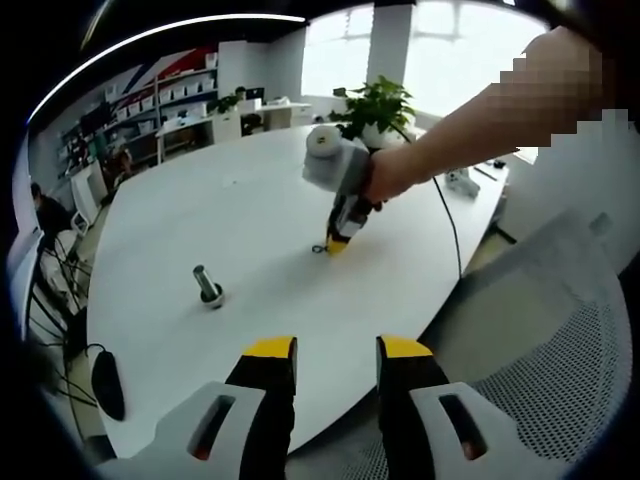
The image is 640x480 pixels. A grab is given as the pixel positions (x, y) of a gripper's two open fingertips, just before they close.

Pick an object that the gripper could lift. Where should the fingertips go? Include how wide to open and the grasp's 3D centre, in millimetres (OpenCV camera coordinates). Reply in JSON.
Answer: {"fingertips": [[191, 291], [223, 280]], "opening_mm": 51, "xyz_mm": [-172, 56, 247]}

